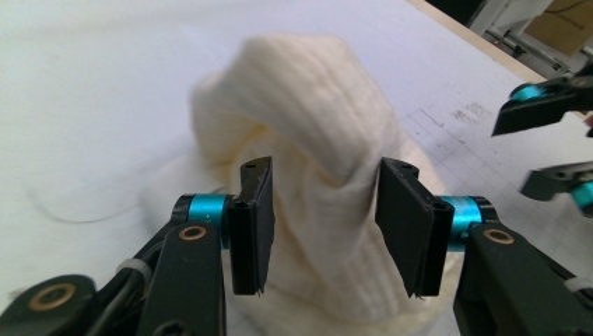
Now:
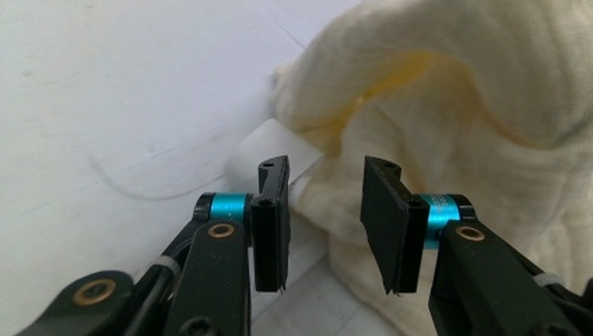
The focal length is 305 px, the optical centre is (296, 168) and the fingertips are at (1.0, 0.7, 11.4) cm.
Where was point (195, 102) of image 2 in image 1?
[130, 139]
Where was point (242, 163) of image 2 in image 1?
[152, 193]
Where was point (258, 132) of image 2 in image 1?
[167, 167]
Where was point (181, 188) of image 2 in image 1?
[103, 213]
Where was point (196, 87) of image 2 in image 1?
[134, 126]
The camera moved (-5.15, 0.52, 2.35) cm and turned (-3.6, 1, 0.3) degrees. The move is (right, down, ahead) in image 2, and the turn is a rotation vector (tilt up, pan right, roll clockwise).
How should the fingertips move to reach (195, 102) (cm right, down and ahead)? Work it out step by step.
Match in image 1: (130, 139)
Lens distortion: small
With the camera's turn undone = (130, 139) rotated by (3.6, -1, -0.3) degrees = (121, 120)
Shift in x = 121 - 195 = -74 px
Pixels from centre = 121 - 296 = -175 px
Depth = (focal length × move right - pixels from centre × move ahead) / shift = (305 × (-5.15) - (-175) × 2.35) / (-74) = (-1570.75 - (-411.25)) / (-74) = -1159.5 / (-74) = 15.7 cm
Right of the camera = (x - centre x) × depth / focal length = (195 - 296) × 15.7 / 305 = -5.2 cm
Down from the camera = (y - centre y) × depth / focal length = (102 - 168) × 15.7 / 305 = -3.4 cm
From the fingertips = (right, down, depth) - fingertips = (-5.2, -3.4, 15.7) - (1.0, 0.7, 11.4) = (-6.2, -4.1, 4.3) cm
If I closed now, would that point be between the fingertips? no
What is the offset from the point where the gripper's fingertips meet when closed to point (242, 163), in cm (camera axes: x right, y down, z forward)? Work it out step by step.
Match in image 1: (152, 193)
Lens distortion: small
With the camera's turn undone = (152, 193) rotated by (3.6, -1, -0.3) degrees = (146, 175)
Shift in x = 146 - 242 = -96 px
Pixels from centre = 146 - 296 = -150 px
Depth = (focal length × move right - pixels from centre × move ahead) / shift = (305 × (-5.15) - (-150) × 2.35) / (-96) = (-1570.75 - (-352.5)) / (-96) = -1218.25 / (-96) = 12.7 cm
Right of the camera = (x - centre x) × depth / focal length = (242 - 296) × 12.7 / 305 = -2.2 cm
Down from the camera = (y - centre y) × depth / focal length = (163 - 168) × 12.7 / 305 = -0.2 cm
From the fingertips = (right, down, depth) - fingertips = (-2.2, -0.2, 12.7) - (1.0, 0.7, 11.4) = (-3.2, -0.9, 1.3) cm
If I closed now, would that point be between the fingertips? no
